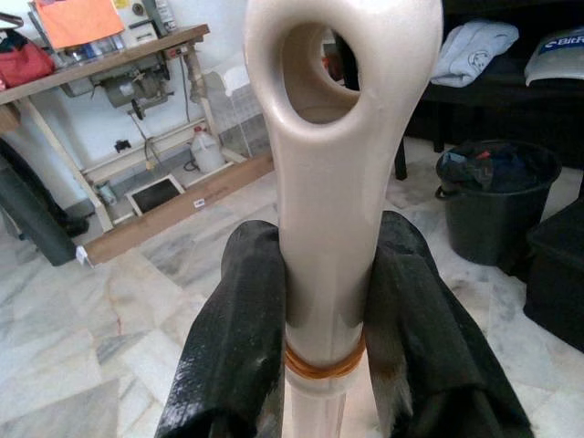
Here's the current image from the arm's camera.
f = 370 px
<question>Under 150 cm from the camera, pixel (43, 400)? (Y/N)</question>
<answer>Y</answer>
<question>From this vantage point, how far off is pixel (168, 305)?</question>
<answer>About 125.8 cm.</answer>
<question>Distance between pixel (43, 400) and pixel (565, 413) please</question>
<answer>It's about 131.8 cm.</answer>
